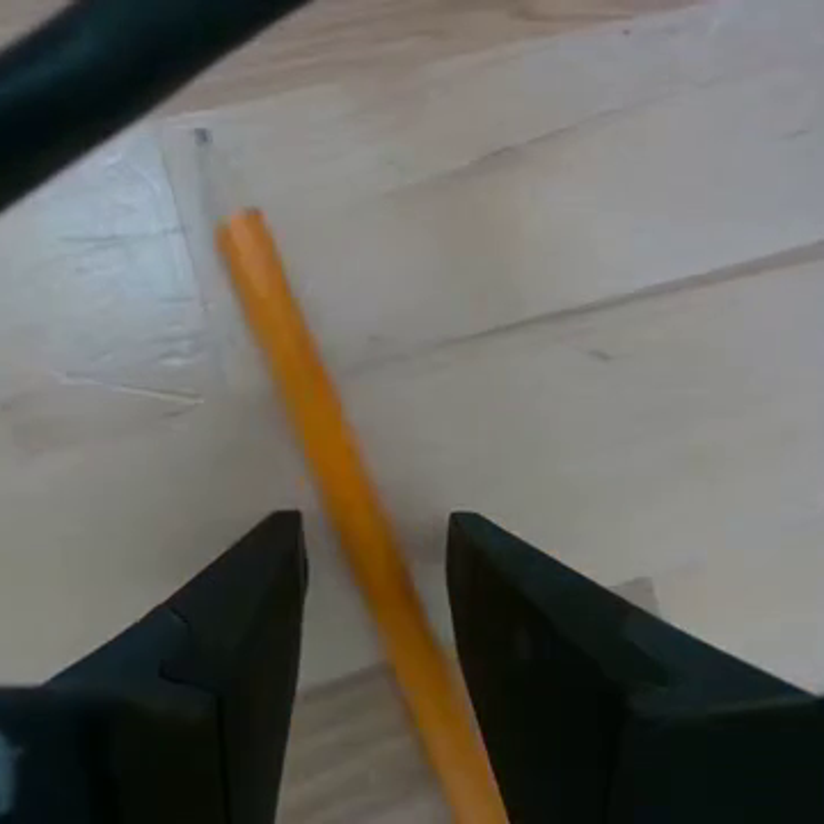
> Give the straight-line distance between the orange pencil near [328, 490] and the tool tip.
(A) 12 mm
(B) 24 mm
A
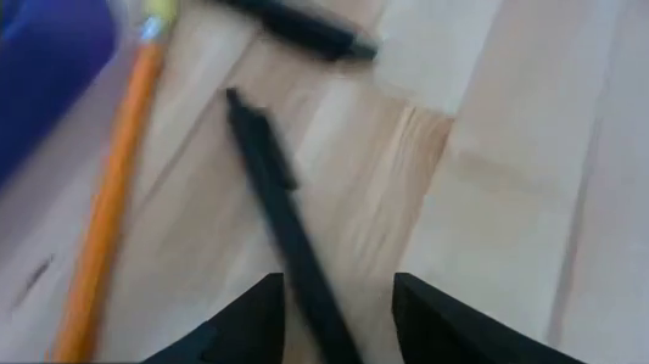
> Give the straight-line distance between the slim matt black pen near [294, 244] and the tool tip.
19 mm.
